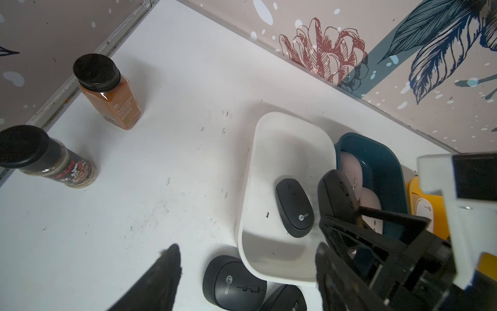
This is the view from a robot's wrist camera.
Would panning the wrist camera slightly right bring the blue bin at pixel <382, 169> nearer the image centre? Return JSON.
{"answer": "yes"}
In an upside-down mirrored copy of this picture, flipped only top to bottom, which half holds the part of the blue bin at pixel <382, 169>: right or left? Return JSON.
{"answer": "right"}
